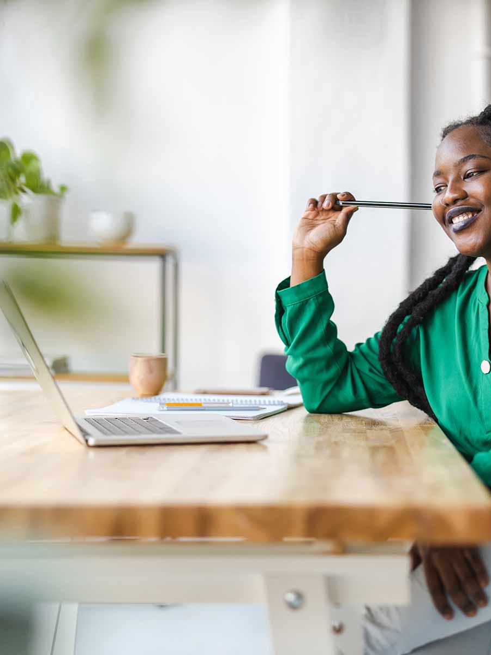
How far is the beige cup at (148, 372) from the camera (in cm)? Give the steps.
Edge pixels: (148, 353), (148, 397)
True size ≈ 8.1 cm
Size in pixels = 397 − 353 = 44 px
Focal length ≈ 850 px
Distance from the camera = focal length × true size ÷ size in pixels = 850 × 8.1 ÷ 44 = 156.5 cm
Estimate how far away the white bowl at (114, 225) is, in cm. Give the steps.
Edge pixels: (88, 227), (134, 227)
True size ≈ 14.7 cm
Size in pixels = 134 − 88 = 46 px
Distance from the camera = focal length × true size ÷ size in pixels = 850 × 14.7 ÷ 46 = 271.6 cm
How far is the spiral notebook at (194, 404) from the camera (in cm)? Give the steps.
Edge pixels: (87, 413), (300, 401)
True size ≈ 34.4 cm
Size in pixels = √((300 − 87)² + (413 − 401)²) = 213 px
Distance from the camera = focal length × true size ÷ size in pixels = 850 × 34.4 ÷ 213 = 137.3 cm
